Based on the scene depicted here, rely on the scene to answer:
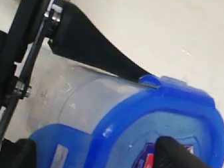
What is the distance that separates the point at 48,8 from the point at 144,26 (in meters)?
0.22

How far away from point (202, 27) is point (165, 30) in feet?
0.12

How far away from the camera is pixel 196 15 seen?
368mm

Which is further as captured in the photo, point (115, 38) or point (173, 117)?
point (115, 38)

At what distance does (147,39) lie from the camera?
0.37 meters

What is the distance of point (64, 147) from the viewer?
0.469 ft

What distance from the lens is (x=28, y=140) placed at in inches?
4.35

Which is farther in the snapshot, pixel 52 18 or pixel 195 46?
pixel 195 46

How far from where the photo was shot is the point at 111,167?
0.14 metres

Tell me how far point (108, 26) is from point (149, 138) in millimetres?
255

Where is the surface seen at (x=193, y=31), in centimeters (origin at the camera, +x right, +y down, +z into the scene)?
(8.7, -5.6, 36.2)

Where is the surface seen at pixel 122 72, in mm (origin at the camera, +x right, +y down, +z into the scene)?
(6, -6, 184)

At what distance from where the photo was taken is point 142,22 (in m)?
0.38

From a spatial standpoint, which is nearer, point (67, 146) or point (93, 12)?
point (67, 146)

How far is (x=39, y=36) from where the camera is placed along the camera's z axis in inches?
6.48

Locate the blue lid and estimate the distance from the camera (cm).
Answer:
(141, 131), 14.8 cm

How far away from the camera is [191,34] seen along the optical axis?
362 millimetres

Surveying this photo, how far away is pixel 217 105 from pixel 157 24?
0.11 metres
